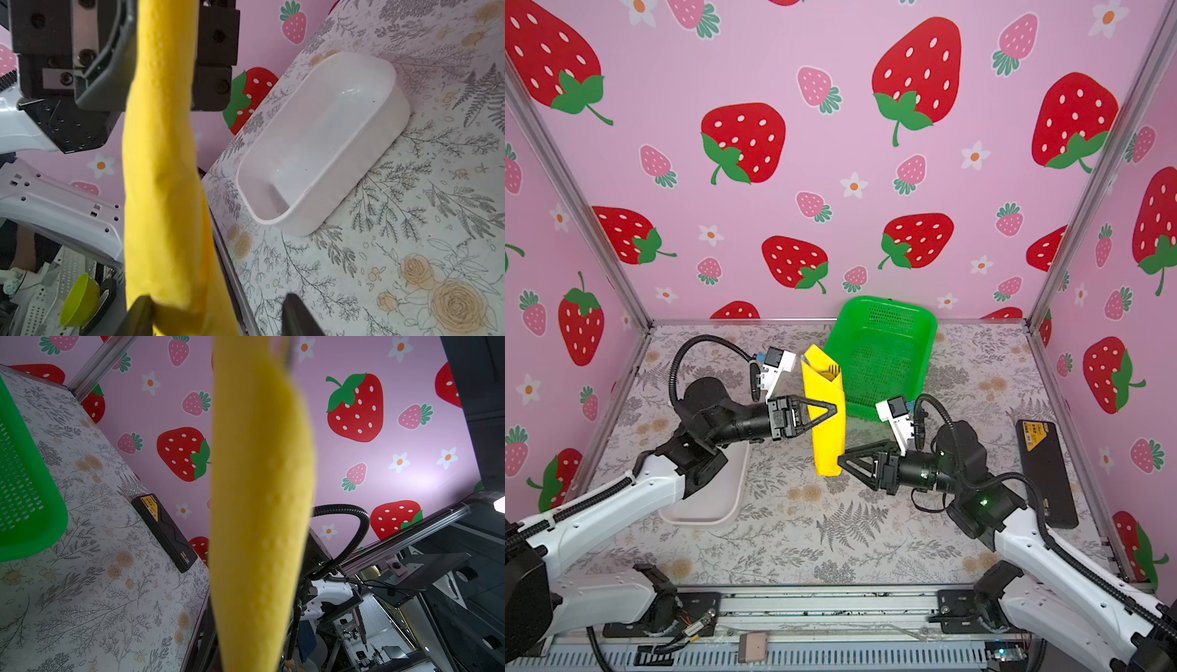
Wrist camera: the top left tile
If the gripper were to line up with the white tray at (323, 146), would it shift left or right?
right
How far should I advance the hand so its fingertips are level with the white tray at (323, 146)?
about 35.4 cm
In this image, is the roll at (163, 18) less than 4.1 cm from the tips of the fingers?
no
